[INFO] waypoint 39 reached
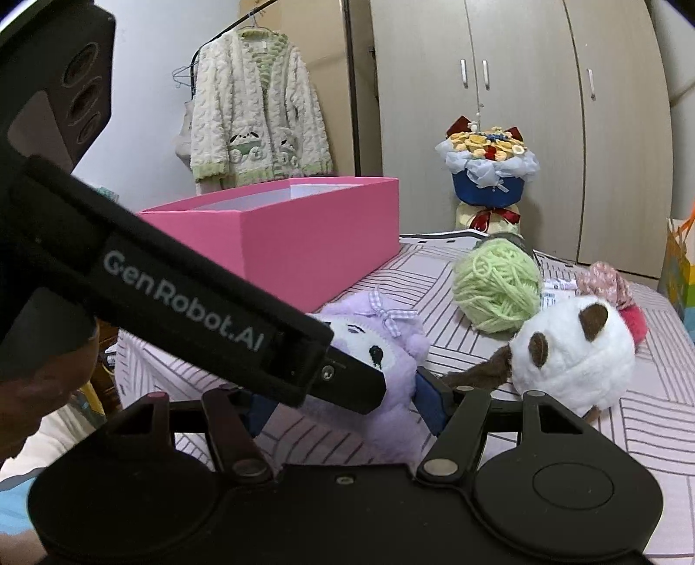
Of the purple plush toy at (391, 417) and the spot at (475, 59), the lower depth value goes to the purple plush toy at (391, 417).
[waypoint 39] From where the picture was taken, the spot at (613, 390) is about 127 millimetres away.
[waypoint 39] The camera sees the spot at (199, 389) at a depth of 205 millimetres.
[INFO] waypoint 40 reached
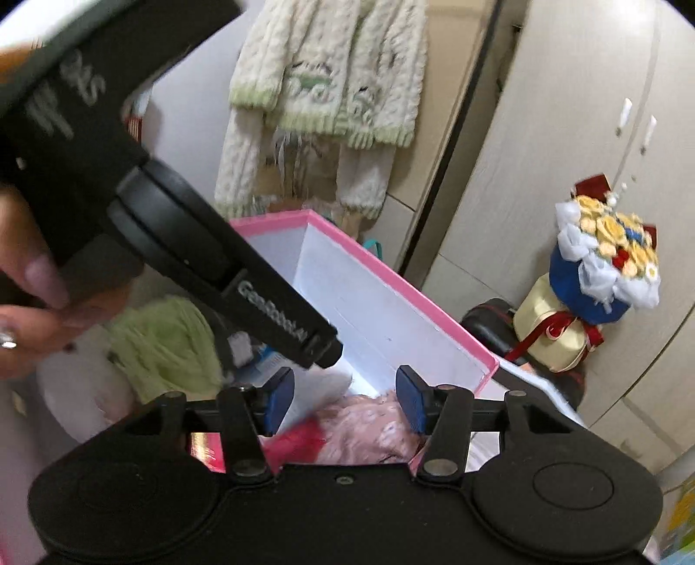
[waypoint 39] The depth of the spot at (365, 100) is 1163 millimetres.
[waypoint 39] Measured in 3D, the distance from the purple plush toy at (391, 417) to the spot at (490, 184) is 731 millimetres.
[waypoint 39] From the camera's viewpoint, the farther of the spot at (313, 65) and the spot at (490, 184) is the spot at (313, 65).
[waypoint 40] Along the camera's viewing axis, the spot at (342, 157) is 1004 millimetres out.
